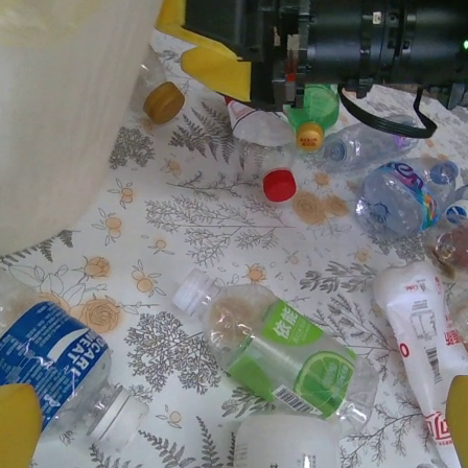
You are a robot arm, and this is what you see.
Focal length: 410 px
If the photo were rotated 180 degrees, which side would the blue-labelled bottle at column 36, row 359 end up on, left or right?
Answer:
right
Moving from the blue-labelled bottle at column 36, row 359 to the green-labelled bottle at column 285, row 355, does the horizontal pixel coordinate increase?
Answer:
yes
